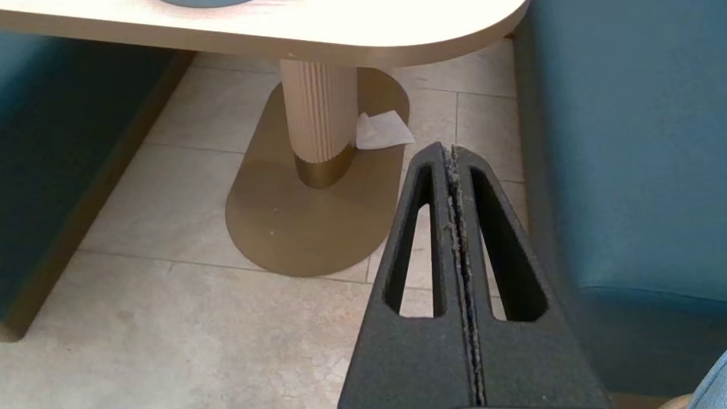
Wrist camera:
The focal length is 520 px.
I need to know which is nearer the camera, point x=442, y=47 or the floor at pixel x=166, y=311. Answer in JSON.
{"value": "point x=442, y=47"}
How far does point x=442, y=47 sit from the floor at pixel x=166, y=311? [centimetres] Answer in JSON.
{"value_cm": 86.1}
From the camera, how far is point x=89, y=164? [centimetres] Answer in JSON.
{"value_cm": 109.0}
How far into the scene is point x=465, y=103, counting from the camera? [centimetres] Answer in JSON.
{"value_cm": 140.0}
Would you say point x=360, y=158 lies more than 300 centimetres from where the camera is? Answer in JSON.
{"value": false}
